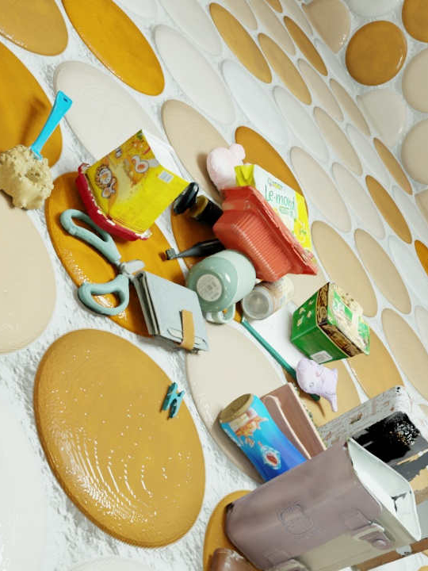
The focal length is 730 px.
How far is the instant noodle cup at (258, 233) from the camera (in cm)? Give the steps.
Endpoints: (224, 188), (293, 274)
Real size ≈ 18.1 cm
Size in the image = sqrt((293 - 224)^2 + (274 - 188)^2) = 110 px
Depth = focal length * real size / size in the image = 730 * 18.1 / 110 = 120.1 cm
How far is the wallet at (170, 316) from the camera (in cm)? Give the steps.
Endpoints: (137, 272), (207, 350)
Real size ≈ 14.6 cm
Size in the image = sqrt((207 - 137)^2 + (350 - 272)^2) = 105 px
Depth = focal length * real size / size in the image = 730 * 14.6 / 105 = 101.5 cm
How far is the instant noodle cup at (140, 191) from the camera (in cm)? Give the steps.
Endpoints: (91, 216), (179, 163)
Real size ≈ 14.4 cm
Size in the image = sqrt((179 - 91)^2 + (216 - 163)^2) = 103 px
Depth = focal length * real size / size in the image = 730 * 14.4 / 103 = 102.1 cm
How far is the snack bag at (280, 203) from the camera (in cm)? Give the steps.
Endpoints: (235, 166), (312, 240)
Real size ≈ 20.6 cm
Size in the image = sqrt((312 - 235)^2 + (240 - 166)^2) = 107 px
Depth = focal length * real size / size in the image = 730 * 20.6 / 107 = 140.5 cm
